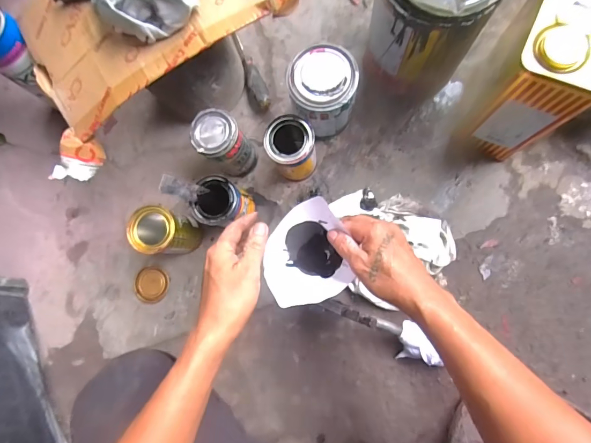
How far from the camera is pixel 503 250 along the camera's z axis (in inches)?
23.48

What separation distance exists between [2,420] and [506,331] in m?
0.792

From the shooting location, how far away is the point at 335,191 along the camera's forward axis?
0.632m

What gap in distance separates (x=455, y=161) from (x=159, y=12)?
493 mm

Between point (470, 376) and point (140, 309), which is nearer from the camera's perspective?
point (470, 376)

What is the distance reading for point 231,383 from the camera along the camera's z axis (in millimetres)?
635

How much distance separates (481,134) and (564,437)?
1.343ft

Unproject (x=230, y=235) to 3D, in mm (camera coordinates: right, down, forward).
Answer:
(-75, 16, 409)

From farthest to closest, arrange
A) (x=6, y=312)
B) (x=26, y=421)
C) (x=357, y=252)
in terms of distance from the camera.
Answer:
(x=6, y=312) → (x=26, y=421) → (x=357, y=252)

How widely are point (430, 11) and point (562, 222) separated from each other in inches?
16.09

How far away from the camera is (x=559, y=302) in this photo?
22.60 inches

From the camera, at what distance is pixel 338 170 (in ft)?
2.076

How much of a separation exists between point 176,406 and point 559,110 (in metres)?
0.526

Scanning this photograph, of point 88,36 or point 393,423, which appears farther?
point 393,423

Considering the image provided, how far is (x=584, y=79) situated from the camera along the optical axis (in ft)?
1.227

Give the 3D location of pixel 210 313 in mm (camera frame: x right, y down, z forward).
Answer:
(-86, 93, 358)

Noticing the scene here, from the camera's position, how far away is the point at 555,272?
58.0 cm

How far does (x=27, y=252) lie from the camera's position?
69.0 cm

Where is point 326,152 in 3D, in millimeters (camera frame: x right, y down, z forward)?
(55, -124, 637)

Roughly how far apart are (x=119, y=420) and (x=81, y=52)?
1.507ft

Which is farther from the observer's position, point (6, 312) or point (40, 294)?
point (40, 294)

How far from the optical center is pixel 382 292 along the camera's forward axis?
384 mm

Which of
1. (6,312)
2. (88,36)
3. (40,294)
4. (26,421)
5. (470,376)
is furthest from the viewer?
(40,294)
